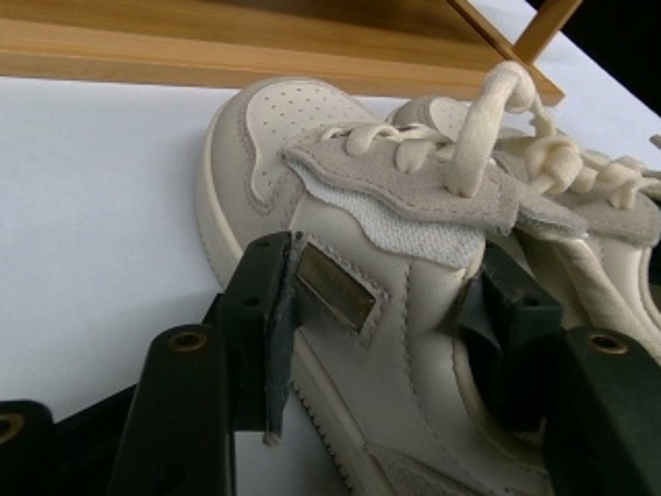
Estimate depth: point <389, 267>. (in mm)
about 89 millimeters
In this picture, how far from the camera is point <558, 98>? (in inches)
about 12.8 inches
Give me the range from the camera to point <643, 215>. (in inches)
about 4.8 inches
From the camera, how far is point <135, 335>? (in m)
about 0.119 meters
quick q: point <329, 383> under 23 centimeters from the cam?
yes
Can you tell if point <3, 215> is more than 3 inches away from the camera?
yes
